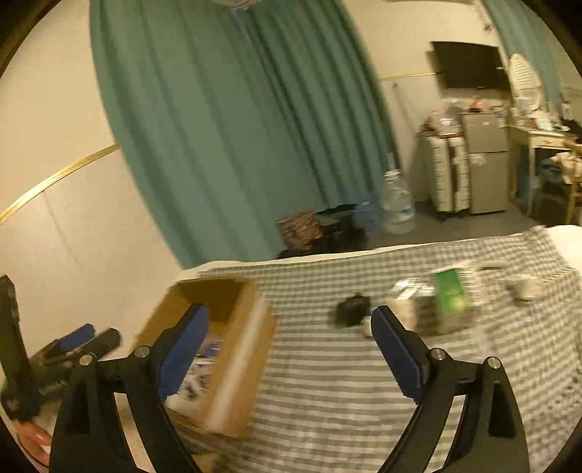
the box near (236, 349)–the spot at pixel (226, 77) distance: 160.4cm
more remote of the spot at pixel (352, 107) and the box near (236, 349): the spot at pixel (352, 107)
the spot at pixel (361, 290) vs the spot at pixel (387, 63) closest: the spot at pixel (361, 290)
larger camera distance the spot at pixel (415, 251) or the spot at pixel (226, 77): the spot at pixel (226, 77)
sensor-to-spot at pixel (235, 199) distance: 118.8cm
